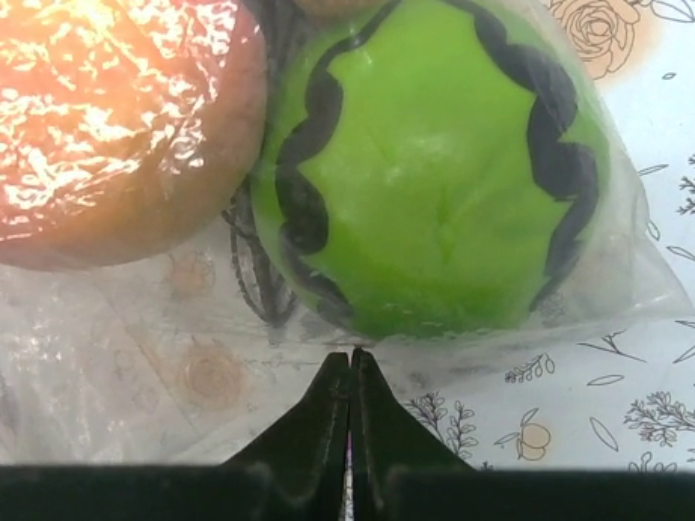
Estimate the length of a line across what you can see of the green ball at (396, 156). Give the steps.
Physical size ≈ 7.1 cm
Edge pixels: (271, 113), (590, 224)
Apparent size = √((590 − 271)² + (224 − 113)²) = 338 px
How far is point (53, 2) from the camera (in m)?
0.104
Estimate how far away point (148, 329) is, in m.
0.227
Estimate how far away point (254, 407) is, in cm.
22.3
